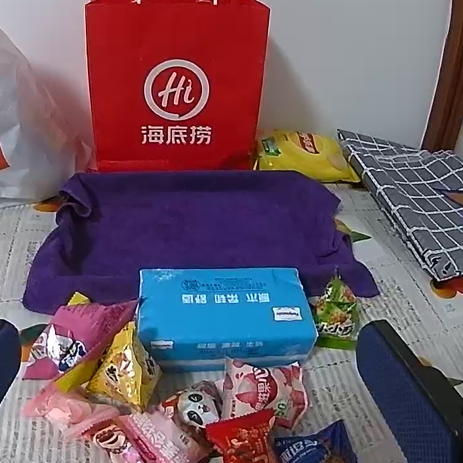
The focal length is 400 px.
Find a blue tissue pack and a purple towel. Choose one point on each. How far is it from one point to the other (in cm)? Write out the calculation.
Blue tissue pack: pixel (253, 315), depth ≈ 33.3 cm
Purple towel: pixel (122, 223), depth ≈ 51.8 cm
Difference across the image ≈ 15.8 cm
Depth difference = 51.8 - 33.3 = 18.5 cm
Total distance = sqrt(difference across the image^2 + depth difference^2) = sqrt(15.8^2 + 18.5^2) = 24.3 cm
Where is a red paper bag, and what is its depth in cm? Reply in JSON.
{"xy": [172, 64], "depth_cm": 48.2}
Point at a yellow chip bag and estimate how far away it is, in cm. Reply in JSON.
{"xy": [125, 375], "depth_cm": 27.7}
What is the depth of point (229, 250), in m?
0.481
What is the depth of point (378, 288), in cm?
43.7
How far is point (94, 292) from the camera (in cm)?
39.1
